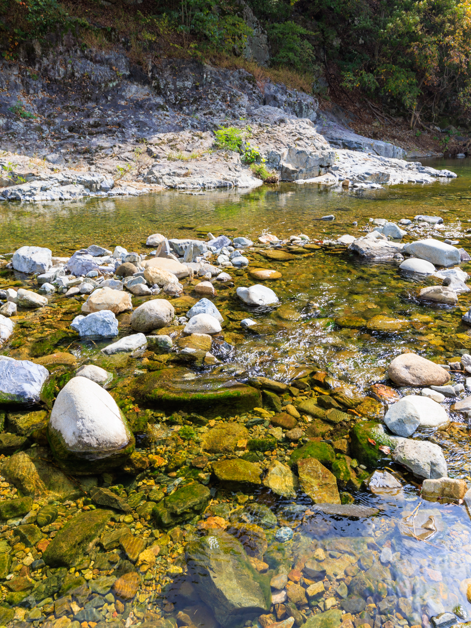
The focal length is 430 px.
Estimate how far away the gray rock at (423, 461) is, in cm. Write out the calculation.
Edge pixels: (393, 458), (444, 458)
True span ≈ 30.3 cm
Span in the image = 444 - 393 = 51 px
Depth = focal length · true span / span in the image = 430 · 30.3 / 51 = 255.5 cm
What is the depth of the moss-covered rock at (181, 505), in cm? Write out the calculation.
Edge pixels: (153, 518), (209, 489)
True span ≈ 34.0 cm
Span in the image = √((209 - 153)² + (518 - 489)²) = 63 px
Depth = focal length · true span / span in the image = 430 · 34.0 / 63 = 232.1 cm
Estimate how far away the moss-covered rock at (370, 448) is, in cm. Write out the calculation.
Edge pixels: (350, 442), (397, 442)
True span ≈ 29.8 cm
Span in the image = 397 - 350 = 47 px
Depth = focal length · true span / span in the image = 430 · 29.8 / 47 = 272.6 cm
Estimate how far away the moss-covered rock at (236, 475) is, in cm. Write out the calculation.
Edge pixels: (212, 472), (261, 472)
True span ≈ 29.0 cm
Span in the image = 261 - 212 = 49 px
Depth = focal length · true span / span in the image = 430 · 29.0 / 49 = 254.5 cm
